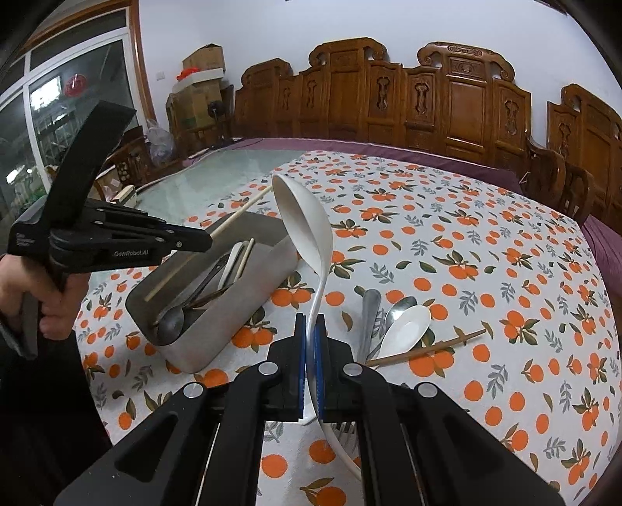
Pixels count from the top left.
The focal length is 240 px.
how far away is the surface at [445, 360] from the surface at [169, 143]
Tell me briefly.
It comes to 216.2 centimetres.
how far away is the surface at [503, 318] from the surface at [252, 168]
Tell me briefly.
It comes to 70.3 centimetres.
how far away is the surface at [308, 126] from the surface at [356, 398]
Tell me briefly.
It comes to 161.7 centimetres.
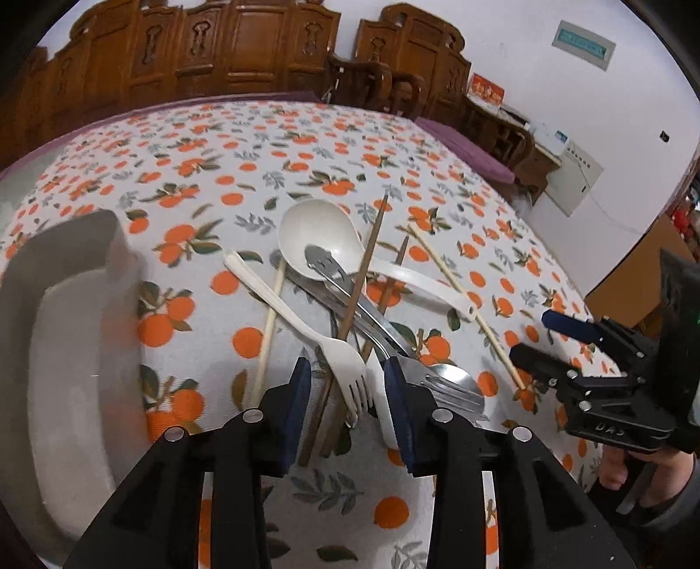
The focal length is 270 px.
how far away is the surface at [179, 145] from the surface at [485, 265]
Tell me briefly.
It comes to 42.9 centimetres.
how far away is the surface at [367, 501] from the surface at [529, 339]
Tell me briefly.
It comes to 21.4 centimetres.
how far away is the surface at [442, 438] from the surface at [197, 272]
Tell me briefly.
It comes to 18.4 centimetres.
